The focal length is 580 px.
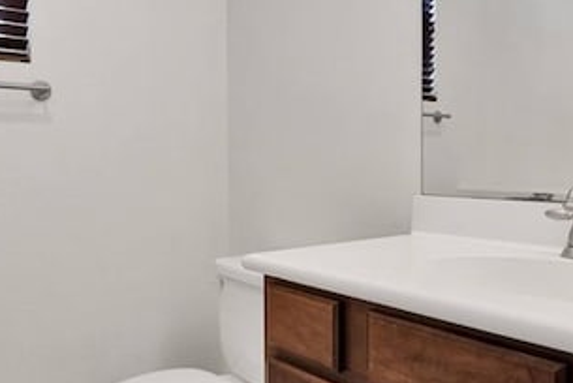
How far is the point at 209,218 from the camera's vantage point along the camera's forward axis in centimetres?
207

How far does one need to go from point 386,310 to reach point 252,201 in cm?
116

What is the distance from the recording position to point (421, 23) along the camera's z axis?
1.49 meters

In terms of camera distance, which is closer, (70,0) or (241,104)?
(70,0)

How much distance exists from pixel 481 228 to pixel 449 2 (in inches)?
22.2

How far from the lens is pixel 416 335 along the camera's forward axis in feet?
2.75

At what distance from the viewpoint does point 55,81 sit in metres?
1.71

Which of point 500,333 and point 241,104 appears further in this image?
point 241,104

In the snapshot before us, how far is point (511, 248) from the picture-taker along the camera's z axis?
125 centimetres

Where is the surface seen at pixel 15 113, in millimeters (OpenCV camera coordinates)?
(-796, -229, 1647)

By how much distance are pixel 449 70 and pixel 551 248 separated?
1.67ft

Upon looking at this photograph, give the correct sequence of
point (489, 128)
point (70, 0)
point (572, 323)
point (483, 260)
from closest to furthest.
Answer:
point (572, 323)
point (483, 260)
point (489, 128)
point (70, 0)

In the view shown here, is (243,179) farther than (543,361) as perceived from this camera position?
Yes

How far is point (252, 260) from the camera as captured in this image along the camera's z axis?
1099 millimetres

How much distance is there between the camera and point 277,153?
6.23 ft

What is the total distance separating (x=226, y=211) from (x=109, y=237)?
0.45 metres

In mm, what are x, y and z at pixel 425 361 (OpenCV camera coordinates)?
(192, 237, 826)

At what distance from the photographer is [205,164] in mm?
2058

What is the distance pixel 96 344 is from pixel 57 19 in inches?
40.2

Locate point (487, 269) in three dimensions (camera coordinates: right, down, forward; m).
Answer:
(0.38, 0.15, 1.15)

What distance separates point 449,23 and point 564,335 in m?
1.00

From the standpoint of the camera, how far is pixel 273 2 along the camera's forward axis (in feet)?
6.21

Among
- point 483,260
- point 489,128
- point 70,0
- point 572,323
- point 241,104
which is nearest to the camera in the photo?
point 572,323
